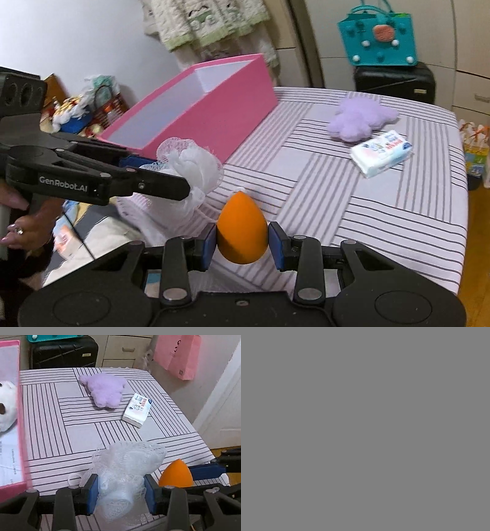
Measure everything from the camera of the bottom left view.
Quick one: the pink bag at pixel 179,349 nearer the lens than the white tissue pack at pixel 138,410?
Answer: No
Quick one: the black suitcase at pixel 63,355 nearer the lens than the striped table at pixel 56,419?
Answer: No
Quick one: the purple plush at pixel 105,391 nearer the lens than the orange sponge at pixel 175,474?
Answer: No
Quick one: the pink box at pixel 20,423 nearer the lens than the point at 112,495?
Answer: No
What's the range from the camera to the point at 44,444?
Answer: 28.5 centimeters
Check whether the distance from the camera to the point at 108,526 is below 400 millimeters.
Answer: Yes
